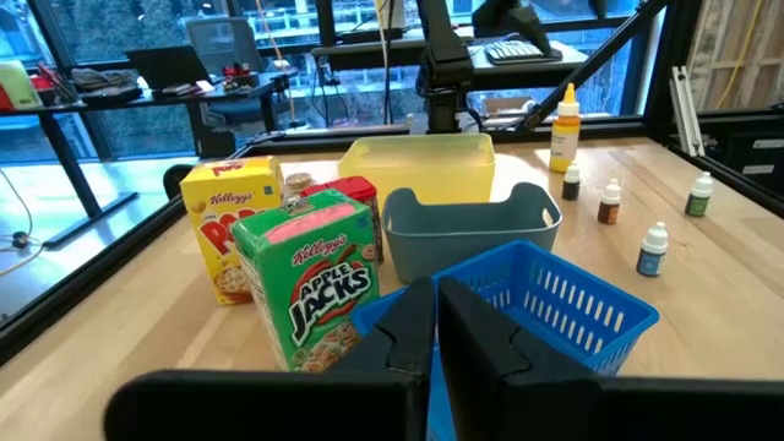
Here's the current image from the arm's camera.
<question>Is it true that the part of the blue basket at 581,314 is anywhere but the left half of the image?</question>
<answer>Yes.</answer>
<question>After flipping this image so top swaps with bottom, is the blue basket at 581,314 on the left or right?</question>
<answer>Right.</answer>
